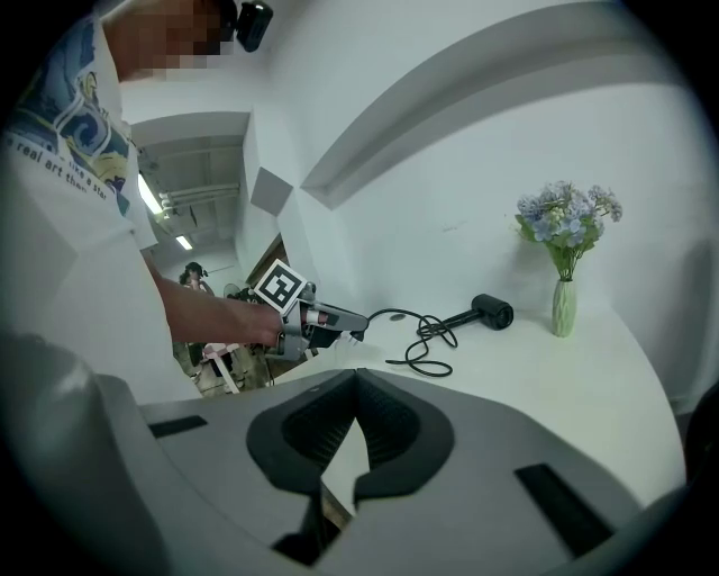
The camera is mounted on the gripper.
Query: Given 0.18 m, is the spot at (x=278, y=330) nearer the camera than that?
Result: No
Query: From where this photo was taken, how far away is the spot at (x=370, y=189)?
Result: 0.720 m
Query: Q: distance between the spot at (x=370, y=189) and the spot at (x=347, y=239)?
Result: 0.305 m
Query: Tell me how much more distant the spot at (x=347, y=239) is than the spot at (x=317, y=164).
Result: 0.247 m
